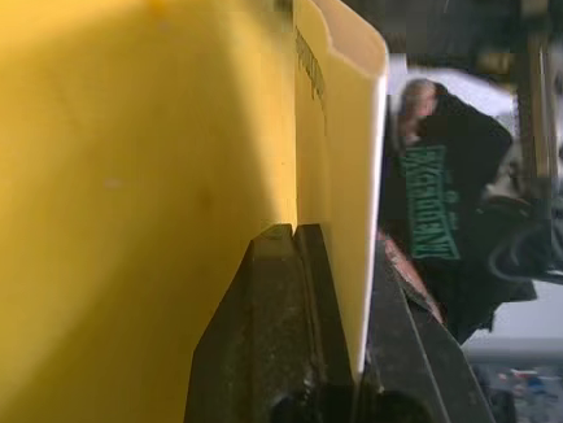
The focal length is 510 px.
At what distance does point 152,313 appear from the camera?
8.2cm

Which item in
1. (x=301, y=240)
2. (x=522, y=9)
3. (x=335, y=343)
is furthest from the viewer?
(x=522, y=9)

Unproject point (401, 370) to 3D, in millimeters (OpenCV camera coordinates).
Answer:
(13, 18, 58)

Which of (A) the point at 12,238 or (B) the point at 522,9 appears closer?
(A) the point at 12,238

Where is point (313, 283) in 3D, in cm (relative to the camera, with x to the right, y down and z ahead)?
(0.4, 1.0, 7.0)

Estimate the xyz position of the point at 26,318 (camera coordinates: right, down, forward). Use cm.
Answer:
(-3.2, 1.3, 6.3)

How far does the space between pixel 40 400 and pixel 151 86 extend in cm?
5.3

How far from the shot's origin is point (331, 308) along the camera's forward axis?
66mm

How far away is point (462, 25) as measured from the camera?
14.0 cm

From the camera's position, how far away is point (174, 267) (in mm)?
89

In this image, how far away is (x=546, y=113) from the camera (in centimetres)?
15.4

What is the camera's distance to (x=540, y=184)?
0.530 ft

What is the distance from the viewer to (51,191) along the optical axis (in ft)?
0.223

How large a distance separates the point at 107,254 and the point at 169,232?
1.6 cm

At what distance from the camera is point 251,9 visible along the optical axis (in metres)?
0.133

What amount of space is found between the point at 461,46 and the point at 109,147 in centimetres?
10.7

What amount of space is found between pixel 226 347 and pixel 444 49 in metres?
0.109

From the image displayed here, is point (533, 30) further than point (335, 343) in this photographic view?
Yes

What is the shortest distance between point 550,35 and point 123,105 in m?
0.125

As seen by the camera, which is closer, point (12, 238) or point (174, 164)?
point (12, 238)

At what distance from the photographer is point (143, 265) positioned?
3.22 inches

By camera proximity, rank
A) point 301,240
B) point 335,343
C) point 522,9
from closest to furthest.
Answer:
1. point 335,343
2. point 301,240
3. point 522,9
